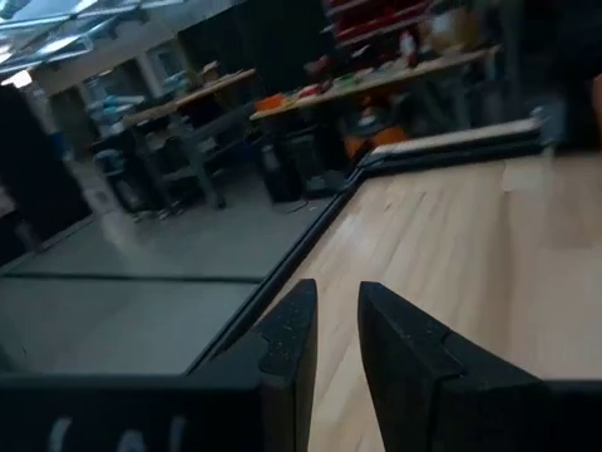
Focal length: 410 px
- the surface at column 253, row 180 camera depth (feet): 14.4
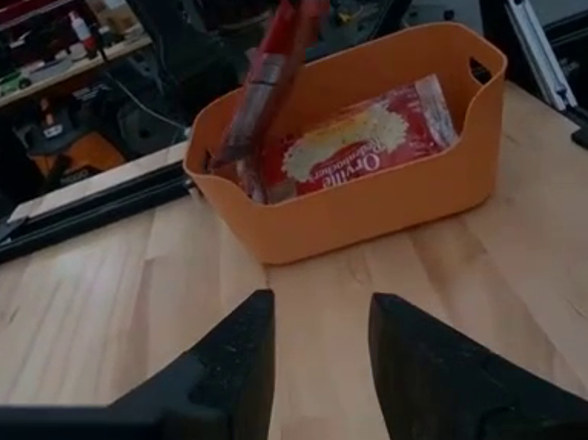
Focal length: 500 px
- the surface at column 59, row 288 camera depth (feet): 1.9
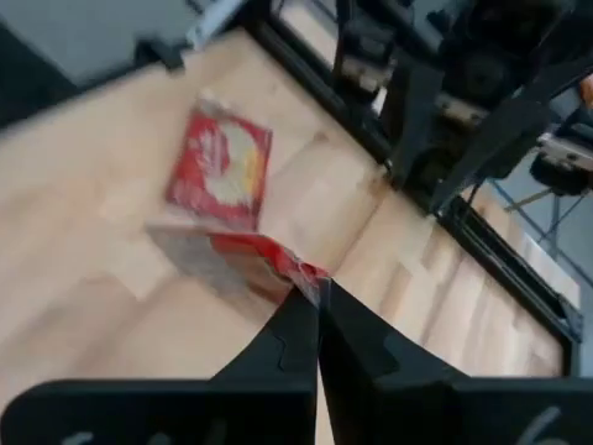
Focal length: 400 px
- the surface at column 225, row 145 camera depth (feet): 1.5
